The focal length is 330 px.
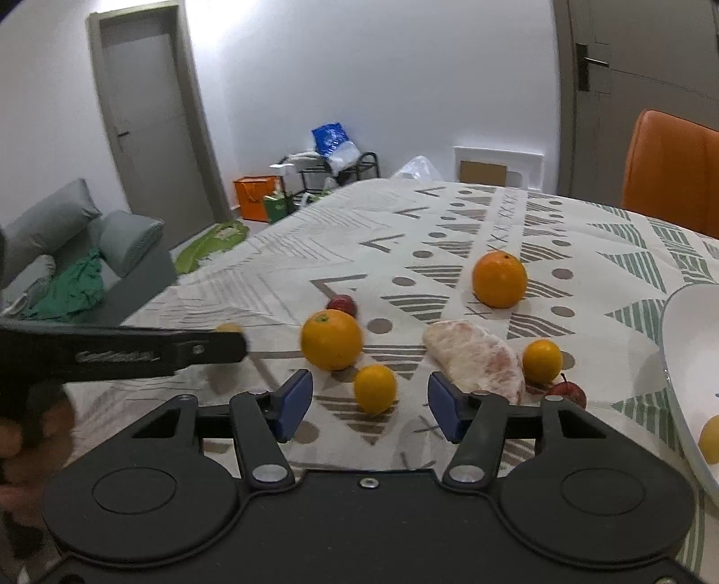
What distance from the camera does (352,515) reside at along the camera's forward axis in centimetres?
4.7

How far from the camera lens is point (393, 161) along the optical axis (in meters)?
1.79

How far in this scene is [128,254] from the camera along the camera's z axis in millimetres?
1148

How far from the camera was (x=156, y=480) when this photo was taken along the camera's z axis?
47mm

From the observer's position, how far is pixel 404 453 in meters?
0.15

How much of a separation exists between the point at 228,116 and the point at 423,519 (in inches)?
111.21

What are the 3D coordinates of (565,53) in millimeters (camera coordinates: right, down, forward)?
(862, -1072, 990)

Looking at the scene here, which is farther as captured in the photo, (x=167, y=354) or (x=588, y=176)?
(x=588, y=176)

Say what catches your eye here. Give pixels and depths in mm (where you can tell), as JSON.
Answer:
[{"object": "small orange", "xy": [375, 387], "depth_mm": 172}, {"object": "small red fruit", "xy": [567, 391]}, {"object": "white bowl", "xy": [687, 359]}, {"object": "peeled pomelo segment", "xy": [478, 359], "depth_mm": 179}, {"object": "yellow fruit", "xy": [711, 438]}]

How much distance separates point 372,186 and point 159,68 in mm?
2461

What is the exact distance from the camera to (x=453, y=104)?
4.710 feet

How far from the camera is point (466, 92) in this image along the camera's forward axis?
4.474ft

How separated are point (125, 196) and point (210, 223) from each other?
84.0 centimetres

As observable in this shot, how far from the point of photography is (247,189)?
2.34 meters

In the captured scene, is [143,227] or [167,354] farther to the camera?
[143,227]

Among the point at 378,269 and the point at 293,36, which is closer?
the point at 378,269

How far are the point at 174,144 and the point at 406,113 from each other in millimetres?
1748

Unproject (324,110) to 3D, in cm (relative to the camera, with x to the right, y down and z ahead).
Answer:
(-27.8, -113.6, 181.2)
